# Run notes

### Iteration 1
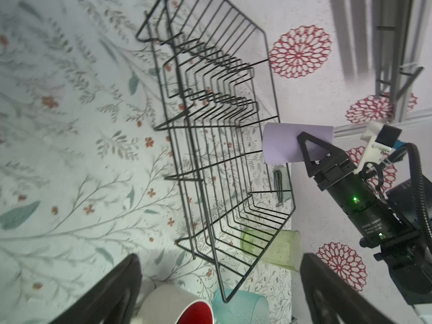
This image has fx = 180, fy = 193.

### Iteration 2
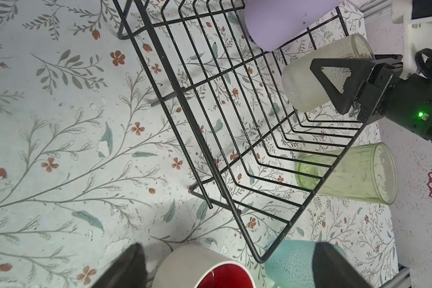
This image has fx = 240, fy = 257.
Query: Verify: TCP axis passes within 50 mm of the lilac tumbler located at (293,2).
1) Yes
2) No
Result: 2
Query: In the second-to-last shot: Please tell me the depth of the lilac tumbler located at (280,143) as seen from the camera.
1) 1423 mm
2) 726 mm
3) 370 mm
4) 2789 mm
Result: 3
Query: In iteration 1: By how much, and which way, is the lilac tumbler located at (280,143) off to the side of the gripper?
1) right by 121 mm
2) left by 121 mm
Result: 1
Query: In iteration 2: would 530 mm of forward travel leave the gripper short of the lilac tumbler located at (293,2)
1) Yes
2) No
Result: 2
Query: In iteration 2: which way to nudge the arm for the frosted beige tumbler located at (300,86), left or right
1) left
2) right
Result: 2
